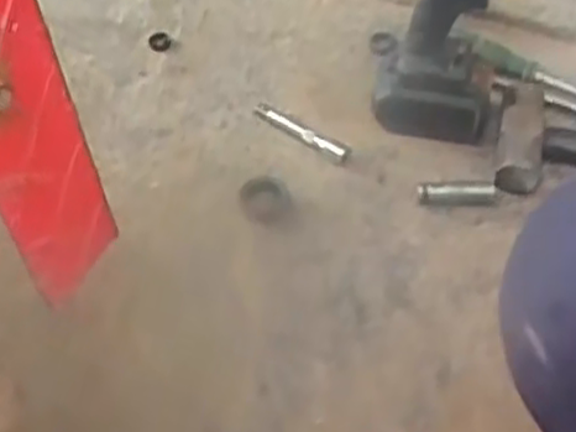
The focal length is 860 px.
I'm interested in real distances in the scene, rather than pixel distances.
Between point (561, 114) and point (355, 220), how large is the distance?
274 millimetres

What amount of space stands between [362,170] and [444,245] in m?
0.122

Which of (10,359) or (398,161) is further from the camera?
(398,161)

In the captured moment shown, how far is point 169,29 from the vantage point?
1.097m

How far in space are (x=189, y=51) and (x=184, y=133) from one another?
168 millimetres

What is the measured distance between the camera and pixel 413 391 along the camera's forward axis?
782 mm

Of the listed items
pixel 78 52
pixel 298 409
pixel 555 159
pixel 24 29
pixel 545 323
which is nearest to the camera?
pixel 24 29

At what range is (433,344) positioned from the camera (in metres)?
0.807

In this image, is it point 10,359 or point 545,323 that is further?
point 10,359

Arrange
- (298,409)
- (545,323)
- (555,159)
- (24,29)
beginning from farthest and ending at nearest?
(555,159), (298,409), (545,323), (24,29)

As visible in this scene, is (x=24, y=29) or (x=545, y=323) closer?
(x=24, y=29)

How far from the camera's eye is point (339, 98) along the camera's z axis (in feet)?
3.283

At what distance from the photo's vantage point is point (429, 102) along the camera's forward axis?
0.911 meters

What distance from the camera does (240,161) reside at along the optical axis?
91.7 centimetres

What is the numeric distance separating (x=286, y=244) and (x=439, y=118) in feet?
0.711

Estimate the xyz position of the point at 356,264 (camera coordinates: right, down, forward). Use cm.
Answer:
(6.8, 4.8, 86.1)

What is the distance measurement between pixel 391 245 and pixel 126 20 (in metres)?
0.481

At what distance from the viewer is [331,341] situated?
32.26 inches

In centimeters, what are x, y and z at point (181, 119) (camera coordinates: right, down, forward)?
(-12.2, -11.0, 97.7)

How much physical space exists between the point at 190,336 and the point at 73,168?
49.4 centimetres

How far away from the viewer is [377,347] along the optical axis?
2.677ft

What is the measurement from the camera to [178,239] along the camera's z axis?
0.885m

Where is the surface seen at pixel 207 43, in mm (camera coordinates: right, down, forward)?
(-97, -205, 1020)
